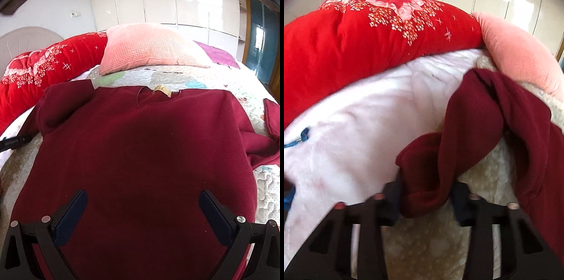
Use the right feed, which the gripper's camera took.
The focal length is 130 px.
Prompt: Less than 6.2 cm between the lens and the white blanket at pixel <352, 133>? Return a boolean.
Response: false

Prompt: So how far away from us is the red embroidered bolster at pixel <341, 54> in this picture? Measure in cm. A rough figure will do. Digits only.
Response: 12

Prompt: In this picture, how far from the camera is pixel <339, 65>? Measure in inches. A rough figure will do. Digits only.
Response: 5

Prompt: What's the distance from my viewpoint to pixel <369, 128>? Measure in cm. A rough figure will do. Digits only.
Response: 16

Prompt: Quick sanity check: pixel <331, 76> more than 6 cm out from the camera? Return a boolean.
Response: true

